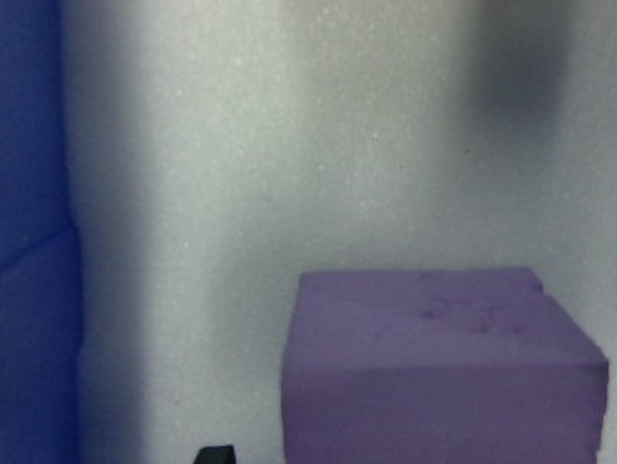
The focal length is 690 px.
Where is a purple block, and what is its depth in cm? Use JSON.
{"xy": [440, 419], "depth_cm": 12.3}
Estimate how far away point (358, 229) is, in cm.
17.2
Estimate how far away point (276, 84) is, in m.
0.164
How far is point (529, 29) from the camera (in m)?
0.163
